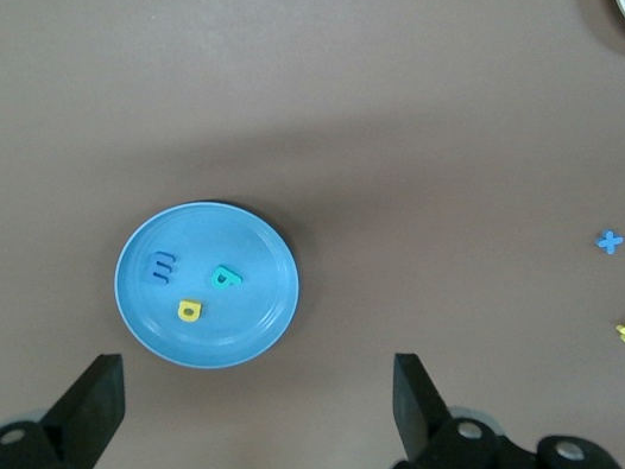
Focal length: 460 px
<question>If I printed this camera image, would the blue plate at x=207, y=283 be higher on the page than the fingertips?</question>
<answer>Yes.</answer>
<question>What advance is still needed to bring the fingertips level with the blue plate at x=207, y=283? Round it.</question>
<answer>I'd say 35 centimeters.</answer>
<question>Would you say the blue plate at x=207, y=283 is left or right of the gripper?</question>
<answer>My answer: left.</answer>
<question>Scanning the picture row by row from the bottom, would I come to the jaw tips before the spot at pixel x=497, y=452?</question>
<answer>No.</answer>
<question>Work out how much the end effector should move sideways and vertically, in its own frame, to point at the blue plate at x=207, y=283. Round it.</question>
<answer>Move 8 centimeters left and 7 centimeters down.</answer>
